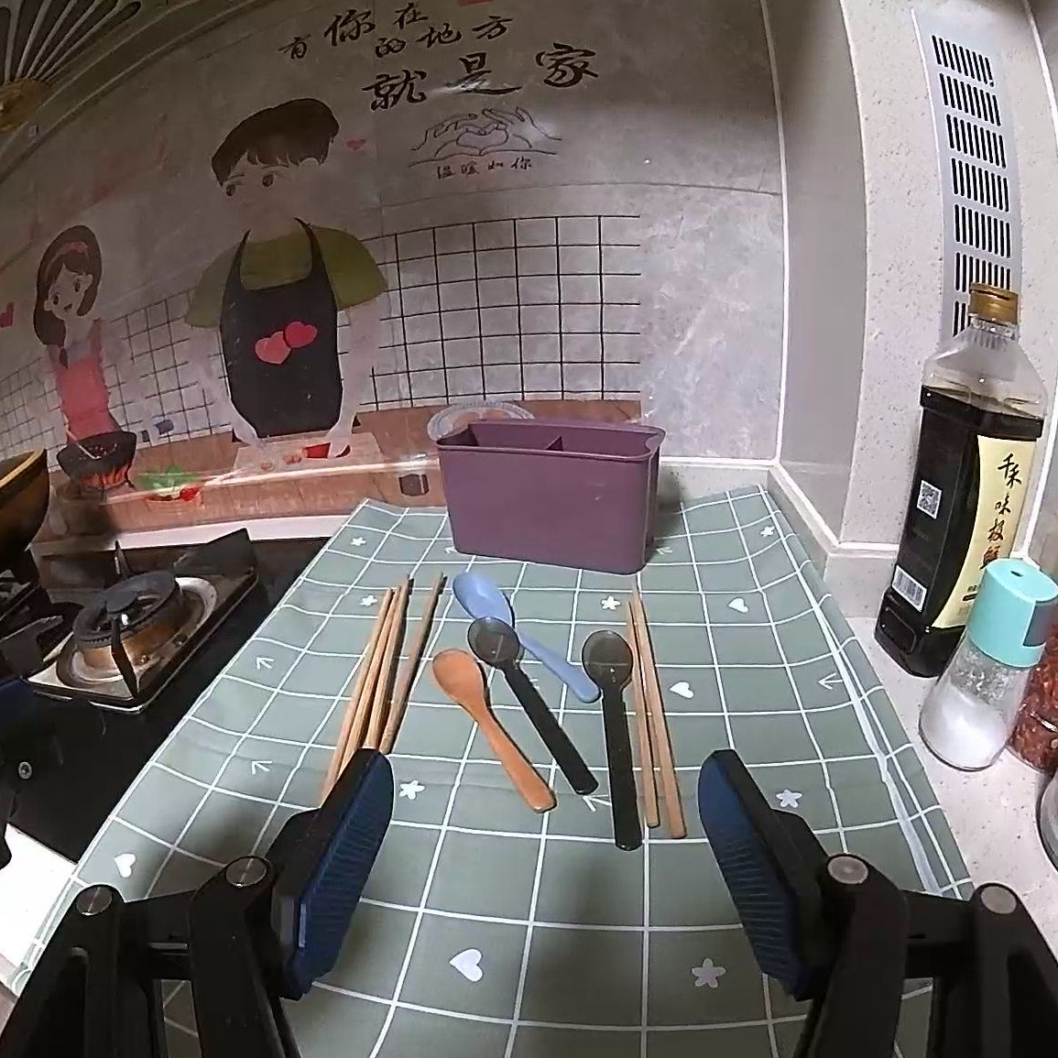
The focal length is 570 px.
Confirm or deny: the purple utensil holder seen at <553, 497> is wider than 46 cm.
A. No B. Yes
A. No
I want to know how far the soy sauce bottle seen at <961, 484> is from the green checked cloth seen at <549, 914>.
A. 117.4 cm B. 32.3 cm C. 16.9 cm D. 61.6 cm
B. 32.3 cm
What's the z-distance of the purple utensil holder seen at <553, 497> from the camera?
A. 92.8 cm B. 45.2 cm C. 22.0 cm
B. 45.2 cm
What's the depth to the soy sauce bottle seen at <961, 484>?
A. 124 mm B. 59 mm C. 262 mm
C. 262 mm
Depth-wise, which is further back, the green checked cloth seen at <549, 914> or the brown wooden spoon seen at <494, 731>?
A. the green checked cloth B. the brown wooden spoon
B. the brown wooden spoon
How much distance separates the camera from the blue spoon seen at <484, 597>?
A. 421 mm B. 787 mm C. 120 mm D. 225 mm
A. 421 mm
